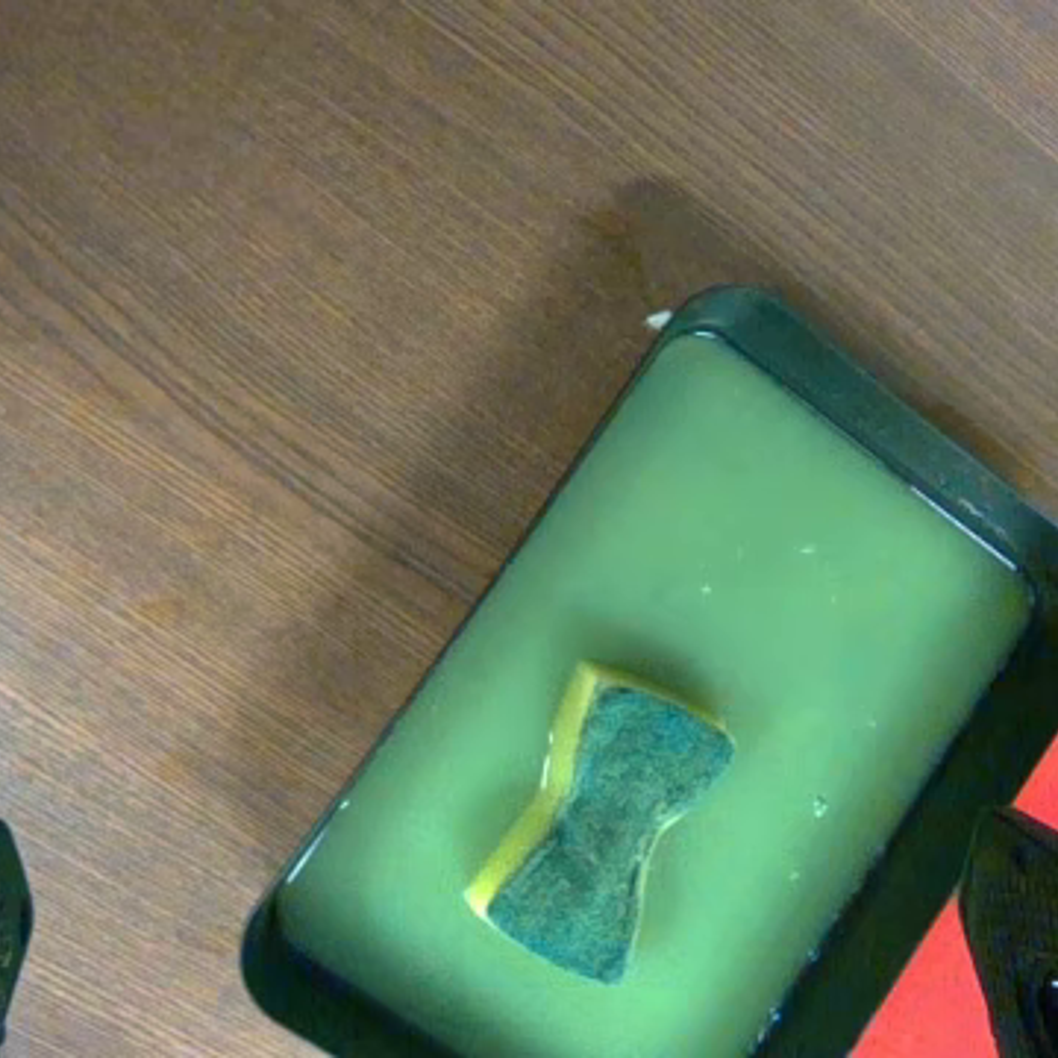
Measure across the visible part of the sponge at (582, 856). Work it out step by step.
Physical size ≈ 9.4 cm
Opposite edges: (535, 953), (663, 695)
Size in pixels = √((663 - 535)² + (953 - 695)²) = 288 px
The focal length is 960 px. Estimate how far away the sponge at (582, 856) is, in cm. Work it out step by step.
Distance from the camera = focal length × physical size / size in pixels = 960 × 9.4 / 288 = 31.3 cm
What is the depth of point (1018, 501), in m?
0.32
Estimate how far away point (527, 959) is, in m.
0.33
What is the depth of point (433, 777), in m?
0.33
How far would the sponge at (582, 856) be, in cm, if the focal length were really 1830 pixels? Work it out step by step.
Distance from the camera = focal length × physical size / size in pixels = 1830 × 9.4 / 288 = 59.7 cm
